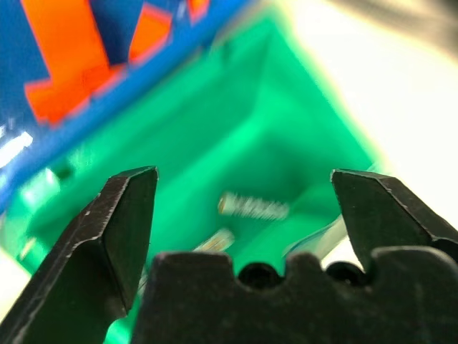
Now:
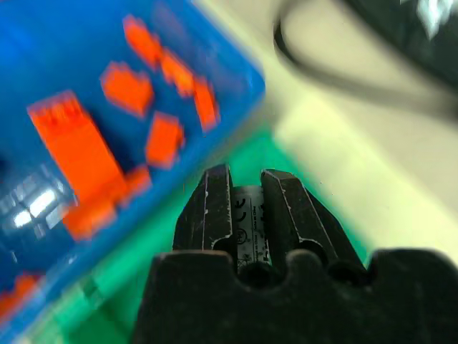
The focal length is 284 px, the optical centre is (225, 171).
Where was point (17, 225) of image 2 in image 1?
out of view
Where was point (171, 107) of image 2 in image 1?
out of view
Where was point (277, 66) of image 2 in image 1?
out of view
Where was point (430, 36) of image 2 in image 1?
out of view
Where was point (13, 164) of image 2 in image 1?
out of view
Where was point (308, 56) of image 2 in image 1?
out of view
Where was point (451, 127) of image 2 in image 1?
[444, 54]
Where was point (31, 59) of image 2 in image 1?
out of view
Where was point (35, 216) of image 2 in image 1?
out of view
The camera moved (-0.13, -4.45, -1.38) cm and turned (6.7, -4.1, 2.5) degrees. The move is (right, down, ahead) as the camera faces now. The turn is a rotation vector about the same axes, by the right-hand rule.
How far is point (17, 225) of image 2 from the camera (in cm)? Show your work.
Match in image 1: out of view, so can't triangulate
Estimated depth ≈ 18.5 cm
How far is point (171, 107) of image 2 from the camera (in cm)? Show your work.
Match in image 1: out of view, so can't triangulate
Estimated depth ≈ 21.6 cm
